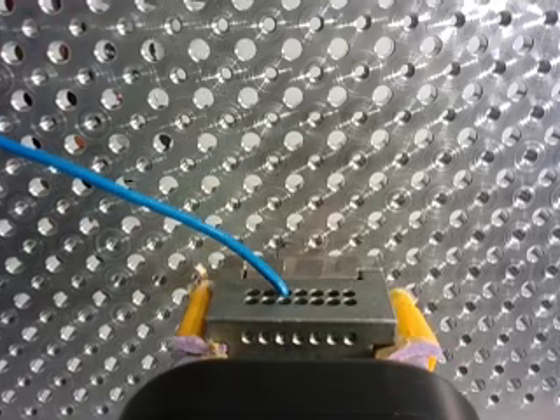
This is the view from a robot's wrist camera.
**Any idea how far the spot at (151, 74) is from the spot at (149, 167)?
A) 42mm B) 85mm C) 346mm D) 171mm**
A) 42mm

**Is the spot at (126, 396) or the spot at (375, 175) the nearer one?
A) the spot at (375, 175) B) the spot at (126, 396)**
A) the spot at (375, 175)

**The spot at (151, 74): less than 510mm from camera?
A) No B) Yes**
B) Yes

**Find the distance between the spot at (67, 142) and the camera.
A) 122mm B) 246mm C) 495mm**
B) 246mm

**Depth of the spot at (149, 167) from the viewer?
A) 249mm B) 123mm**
A) 249mm

